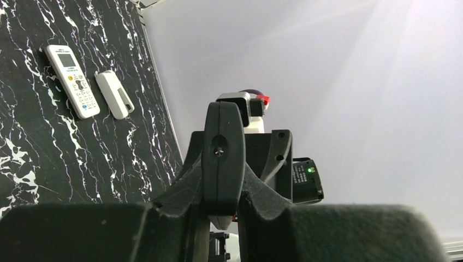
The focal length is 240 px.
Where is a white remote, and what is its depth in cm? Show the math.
Position in the image: (72, 81)
Edge pixels: (55, 45), (91, 116)
Size in the image = sqrt((91 - 55)^2 + (116 - 45)^2) = 80 px
True size ≈ 13.2 cm
Distance = focal length * true size / size in the image = 240 * 13.2 / 80 = 39.6 cm
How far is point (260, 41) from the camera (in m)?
0.778
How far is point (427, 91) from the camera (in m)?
0.682
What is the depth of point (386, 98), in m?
0.709
